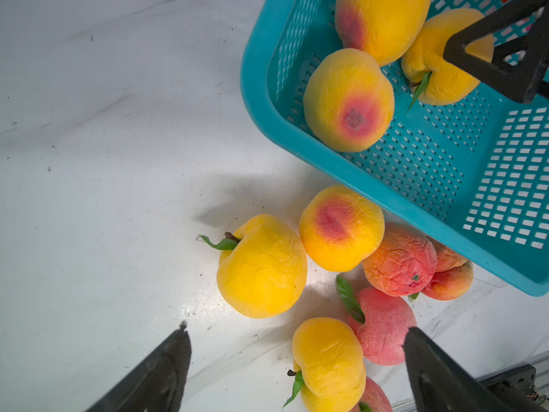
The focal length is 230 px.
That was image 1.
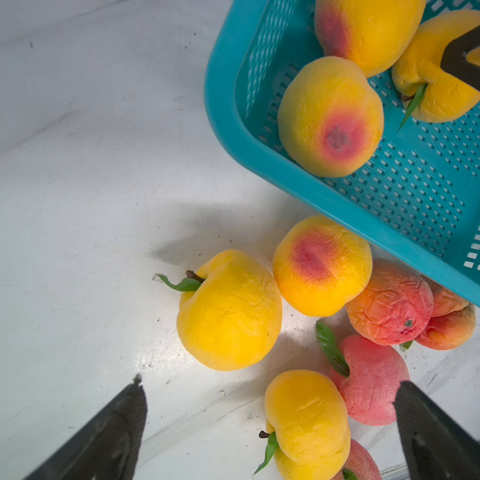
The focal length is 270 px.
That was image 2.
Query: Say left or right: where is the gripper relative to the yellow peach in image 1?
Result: Left
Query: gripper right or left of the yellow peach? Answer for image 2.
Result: Left
